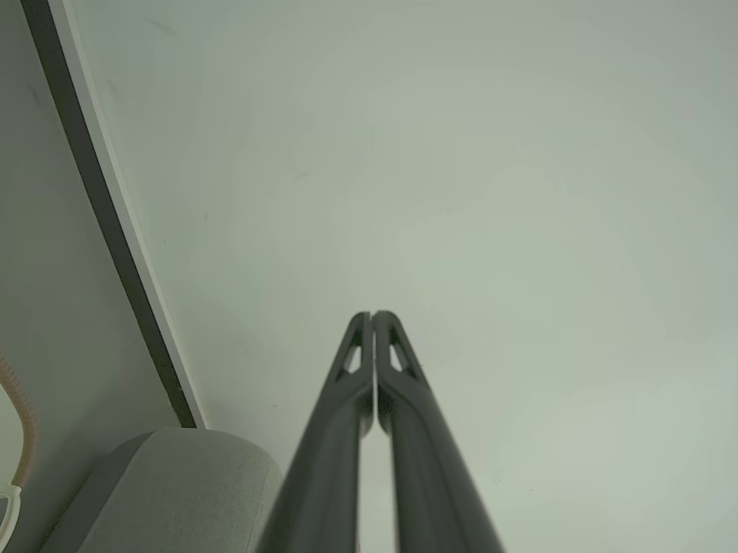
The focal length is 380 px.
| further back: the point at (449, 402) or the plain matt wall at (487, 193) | the point at (449, 402) |
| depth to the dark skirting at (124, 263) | 693 mm |
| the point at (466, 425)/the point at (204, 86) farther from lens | the point at (466, 425) |
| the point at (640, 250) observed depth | 668 mm |
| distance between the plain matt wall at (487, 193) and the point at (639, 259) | 317 mm |
